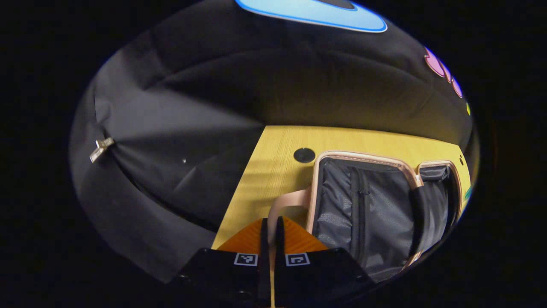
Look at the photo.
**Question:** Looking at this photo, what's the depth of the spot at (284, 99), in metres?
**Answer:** Approx. 0.313 metres

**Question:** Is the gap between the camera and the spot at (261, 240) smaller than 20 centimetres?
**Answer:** Yes

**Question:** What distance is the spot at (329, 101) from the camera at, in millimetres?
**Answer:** Approx. 296 millimetres

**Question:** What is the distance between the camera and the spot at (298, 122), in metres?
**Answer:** Approx. 0.409 metres

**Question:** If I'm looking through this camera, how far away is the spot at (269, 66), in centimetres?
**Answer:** Approx. 22.3 centimetres

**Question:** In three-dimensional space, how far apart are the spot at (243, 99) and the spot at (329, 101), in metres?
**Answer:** Approx. 0.218 metres

